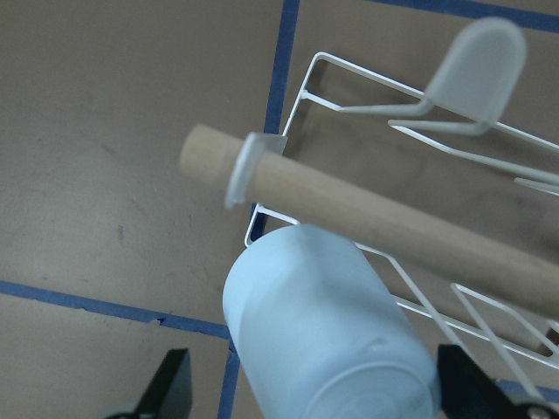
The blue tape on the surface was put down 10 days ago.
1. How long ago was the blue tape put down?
10 days ago
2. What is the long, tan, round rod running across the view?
A wooden dowel
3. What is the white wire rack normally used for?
It is used to hold and organize items.
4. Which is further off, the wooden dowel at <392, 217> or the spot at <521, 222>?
the spot at <521, 222>
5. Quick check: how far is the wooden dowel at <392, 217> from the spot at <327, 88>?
18.1 centimetres
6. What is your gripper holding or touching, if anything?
It appears to be holding a pale blue, rounded plastic-looking object.
